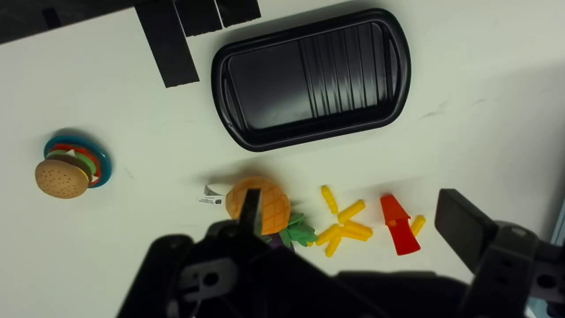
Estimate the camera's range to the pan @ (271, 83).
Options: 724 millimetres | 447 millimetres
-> 447 millimetres
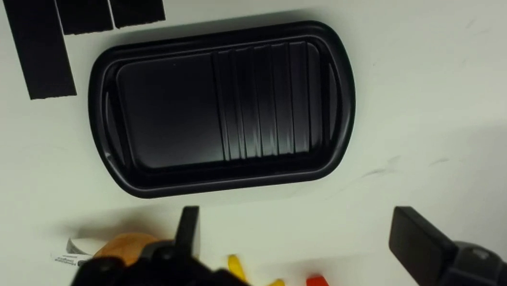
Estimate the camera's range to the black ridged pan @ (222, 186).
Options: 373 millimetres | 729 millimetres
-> 373 millimetres
